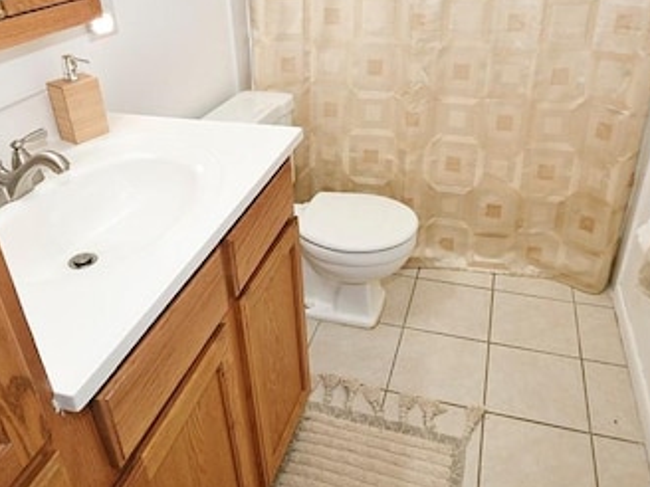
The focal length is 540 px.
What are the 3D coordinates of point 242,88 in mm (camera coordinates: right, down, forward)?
(-313, -615, 2069)

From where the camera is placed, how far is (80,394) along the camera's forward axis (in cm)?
63

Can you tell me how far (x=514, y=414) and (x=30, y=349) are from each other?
1459mm

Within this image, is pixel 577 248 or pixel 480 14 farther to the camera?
pixel 577 248

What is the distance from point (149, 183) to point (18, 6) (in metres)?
0.44

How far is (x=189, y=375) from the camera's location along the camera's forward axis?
2.94ft

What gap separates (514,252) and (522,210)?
205mm

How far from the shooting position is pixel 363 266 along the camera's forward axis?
1.74 m

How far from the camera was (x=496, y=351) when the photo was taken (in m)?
1.87

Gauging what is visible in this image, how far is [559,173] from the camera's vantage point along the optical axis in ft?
6.20

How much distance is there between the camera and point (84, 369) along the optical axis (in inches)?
25.6

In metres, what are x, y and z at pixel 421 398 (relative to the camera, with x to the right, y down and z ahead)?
(0.31, 0.48, 1.71)

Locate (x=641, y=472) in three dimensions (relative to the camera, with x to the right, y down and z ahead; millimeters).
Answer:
(870, 619, 1474)

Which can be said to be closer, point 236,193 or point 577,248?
point 236,193

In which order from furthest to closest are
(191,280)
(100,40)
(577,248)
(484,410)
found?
(577,248)
(484,410)
(100,40)
(191,280)

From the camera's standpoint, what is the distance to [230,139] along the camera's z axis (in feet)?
3.91

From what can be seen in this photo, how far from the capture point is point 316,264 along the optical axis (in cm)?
182

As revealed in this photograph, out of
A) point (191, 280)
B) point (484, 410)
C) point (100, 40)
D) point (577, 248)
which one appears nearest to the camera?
point (191, 280)

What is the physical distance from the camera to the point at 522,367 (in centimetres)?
180

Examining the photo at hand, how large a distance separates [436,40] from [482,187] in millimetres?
587

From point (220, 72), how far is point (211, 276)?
3.91 feet

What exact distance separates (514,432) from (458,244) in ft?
2.67
